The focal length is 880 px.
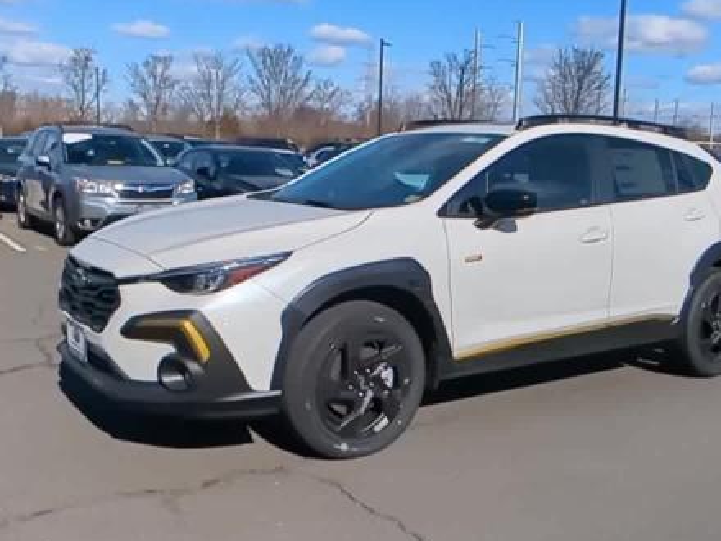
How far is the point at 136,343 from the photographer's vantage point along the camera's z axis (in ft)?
13.7

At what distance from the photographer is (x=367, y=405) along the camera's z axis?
456cm

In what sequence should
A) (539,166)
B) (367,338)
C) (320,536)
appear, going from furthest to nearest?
(539,166)
(367,338)
(320,536)

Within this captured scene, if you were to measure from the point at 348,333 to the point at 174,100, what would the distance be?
57.3m

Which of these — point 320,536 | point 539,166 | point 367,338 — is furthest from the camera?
point 539,166

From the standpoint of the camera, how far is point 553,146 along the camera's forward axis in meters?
5.36

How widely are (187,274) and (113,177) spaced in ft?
27.9

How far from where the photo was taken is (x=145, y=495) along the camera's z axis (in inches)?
161

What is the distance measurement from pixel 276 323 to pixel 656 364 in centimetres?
364

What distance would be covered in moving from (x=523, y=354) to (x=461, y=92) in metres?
45.8

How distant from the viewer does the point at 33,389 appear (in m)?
5.67

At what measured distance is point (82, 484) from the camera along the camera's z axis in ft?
13.8

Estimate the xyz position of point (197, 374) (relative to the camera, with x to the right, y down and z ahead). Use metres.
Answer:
(-0.74, 0.47, 4.07)

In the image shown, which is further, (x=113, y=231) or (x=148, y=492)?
(x=113, y=231)

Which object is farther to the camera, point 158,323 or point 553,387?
point 553,387

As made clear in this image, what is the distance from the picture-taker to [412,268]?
14.9ft

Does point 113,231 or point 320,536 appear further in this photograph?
point 113,231

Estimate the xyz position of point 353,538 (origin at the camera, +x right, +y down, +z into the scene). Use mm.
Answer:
(-30, 1118, 3696)

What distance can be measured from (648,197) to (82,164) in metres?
9.24

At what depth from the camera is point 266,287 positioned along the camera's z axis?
13.6 feet

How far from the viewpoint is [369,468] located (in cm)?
443

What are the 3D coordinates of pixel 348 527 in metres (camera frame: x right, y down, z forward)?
(-0.05, 1.10, 3.80)

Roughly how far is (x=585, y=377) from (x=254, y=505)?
119 inches
